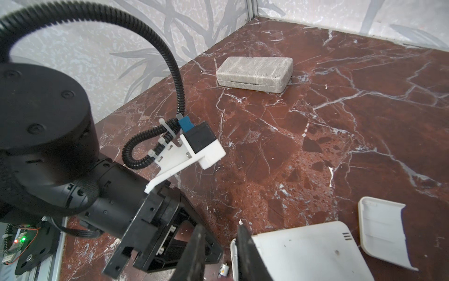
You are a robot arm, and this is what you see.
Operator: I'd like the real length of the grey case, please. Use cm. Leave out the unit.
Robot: 16.5
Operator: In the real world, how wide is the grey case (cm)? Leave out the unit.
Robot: 7.4
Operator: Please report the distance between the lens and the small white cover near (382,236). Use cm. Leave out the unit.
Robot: 16.1
